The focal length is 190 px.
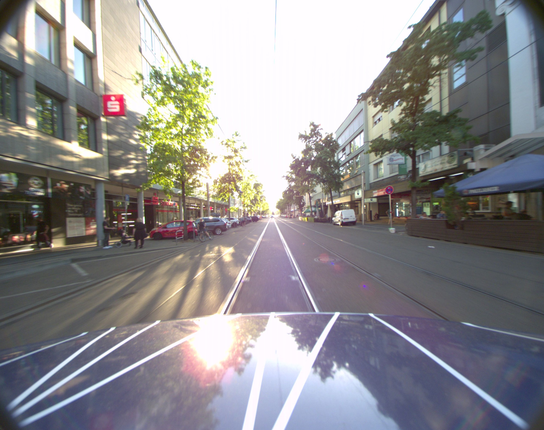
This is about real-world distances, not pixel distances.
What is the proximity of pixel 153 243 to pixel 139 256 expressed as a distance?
13.6 feet

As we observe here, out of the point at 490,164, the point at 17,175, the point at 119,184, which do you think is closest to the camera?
the point at 17,175

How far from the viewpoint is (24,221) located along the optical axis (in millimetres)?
11067

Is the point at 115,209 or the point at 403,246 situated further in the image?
the point at 115,209

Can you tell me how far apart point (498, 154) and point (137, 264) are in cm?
1764

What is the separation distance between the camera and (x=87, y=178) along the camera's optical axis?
33.6ft

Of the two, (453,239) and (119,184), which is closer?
(453,239)

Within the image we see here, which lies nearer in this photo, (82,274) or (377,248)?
(82,274)

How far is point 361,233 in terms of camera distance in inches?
560

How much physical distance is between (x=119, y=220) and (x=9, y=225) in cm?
647

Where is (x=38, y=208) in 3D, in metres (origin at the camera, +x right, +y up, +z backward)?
(-13.57, 0.48, -11.05)

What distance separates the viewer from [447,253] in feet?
22.8

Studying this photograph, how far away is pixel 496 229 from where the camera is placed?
669 cm

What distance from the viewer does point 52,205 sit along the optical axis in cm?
1132

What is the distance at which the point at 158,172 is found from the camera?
12345 mm

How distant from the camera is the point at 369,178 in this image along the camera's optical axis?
25437mm

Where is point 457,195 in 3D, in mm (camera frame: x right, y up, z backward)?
(7803, 905, -8094)

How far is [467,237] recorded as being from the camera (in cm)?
770

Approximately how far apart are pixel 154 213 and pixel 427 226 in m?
23.8

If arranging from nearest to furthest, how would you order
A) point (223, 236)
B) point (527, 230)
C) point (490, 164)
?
1. point (527, 230)
2. point (490, 164)
3. point (223, 236)

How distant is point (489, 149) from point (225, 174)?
79.7ft

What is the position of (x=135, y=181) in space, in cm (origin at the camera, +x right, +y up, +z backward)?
(-988, 258, -1373)

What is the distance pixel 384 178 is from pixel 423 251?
1727 cm
